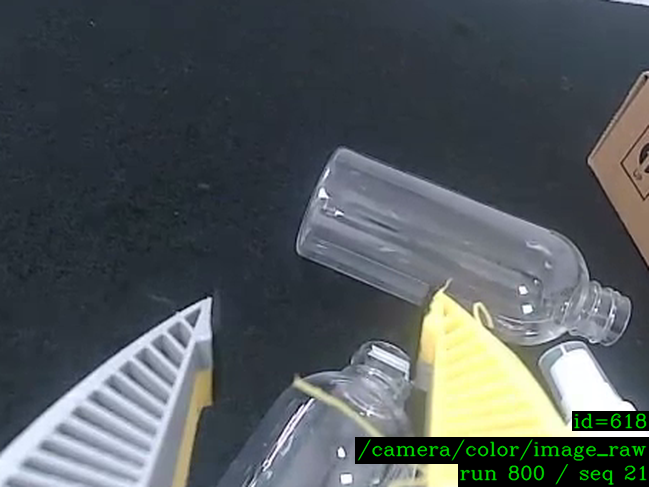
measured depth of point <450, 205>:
9.3 inches.
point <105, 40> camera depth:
12.7 inches.
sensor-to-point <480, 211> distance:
9.4 inches.
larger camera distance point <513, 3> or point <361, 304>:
Point <513, 3>.
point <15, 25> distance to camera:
12.4 inches.
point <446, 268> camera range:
9.0 inches.
